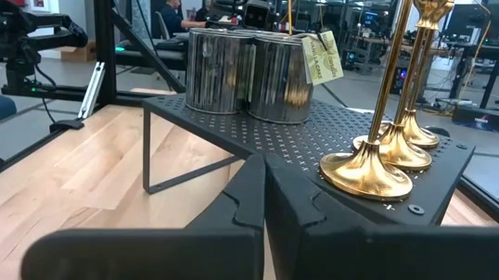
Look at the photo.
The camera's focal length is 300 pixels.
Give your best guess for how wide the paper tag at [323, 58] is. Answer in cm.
3.4 centimetres
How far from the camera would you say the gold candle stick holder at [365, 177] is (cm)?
20.9 centimetres
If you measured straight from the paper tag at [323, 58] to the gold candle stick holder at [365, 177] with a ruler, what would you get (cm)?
14.6 centimetres
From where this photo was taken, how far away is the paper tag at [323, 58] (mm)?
313 millimetres
